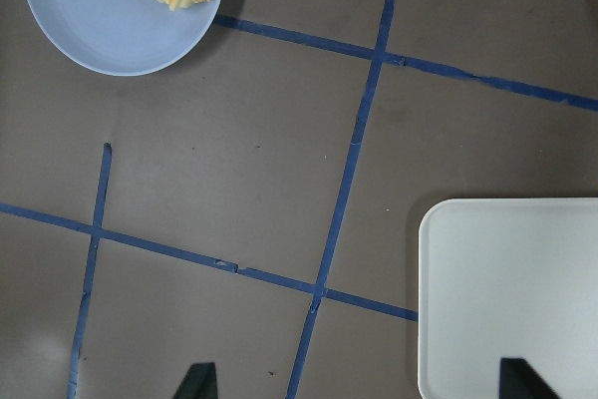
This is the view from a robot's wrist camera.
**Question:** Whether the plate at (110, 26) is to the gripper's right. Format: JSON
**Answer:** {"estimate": false}

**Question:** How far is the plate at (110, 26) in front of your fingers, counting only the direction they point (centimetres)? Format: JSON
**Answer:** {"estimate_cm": 31.7}

